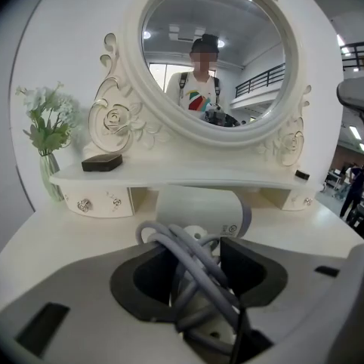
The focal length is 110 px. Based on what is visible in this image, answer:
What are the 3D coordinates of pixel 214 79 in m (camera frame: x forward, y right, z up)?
(0.616, 0.204, 0.725)

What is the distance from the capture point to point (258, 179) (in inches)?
7.98

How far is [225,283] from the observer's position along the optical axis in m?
0.07

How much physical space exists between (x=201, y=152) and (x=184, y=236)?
24.3 cm

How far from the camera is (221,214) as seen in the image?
0.365 ft

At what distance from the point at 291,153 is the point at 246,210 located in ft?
1.17

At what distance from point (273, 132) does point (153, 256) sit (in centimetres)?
38.2

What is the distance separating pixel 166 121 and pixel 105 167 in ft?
0.51

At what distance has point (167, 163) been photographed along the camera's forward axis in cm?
26.9

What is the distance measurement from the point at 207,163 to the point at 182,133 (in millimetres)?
101

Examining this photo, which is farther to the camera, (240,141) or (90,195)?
(240,141)

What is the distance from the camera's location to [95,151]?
0.856ft

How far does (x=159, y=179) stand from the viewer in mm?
181

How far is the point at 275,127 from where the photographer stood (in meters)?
0.24

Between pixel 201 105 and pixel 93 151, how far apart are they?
0.67m

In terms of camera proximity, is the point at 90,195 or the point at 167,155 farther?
the point at 167,155

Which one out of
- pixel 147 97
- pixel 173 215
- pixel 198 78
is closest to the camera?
pixel 173 215

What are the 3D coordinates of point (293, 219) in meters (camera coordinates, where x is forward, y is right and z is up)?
(0.210, 0.294, -0.103)

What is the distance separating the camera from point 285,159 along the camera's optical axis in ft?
0.95

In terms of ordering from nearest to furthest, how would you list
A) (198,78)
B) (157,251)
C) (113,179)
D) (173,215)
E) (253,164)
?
(157,251) → (173,215) → (113,179) → (253,164) → (198,78)

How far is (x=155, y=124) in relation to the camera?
0.25 metres

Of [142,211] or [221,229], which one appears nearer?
[221,229]

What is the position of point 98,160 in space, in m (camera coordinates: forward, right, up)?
(0.193, -0.158, 0.040)
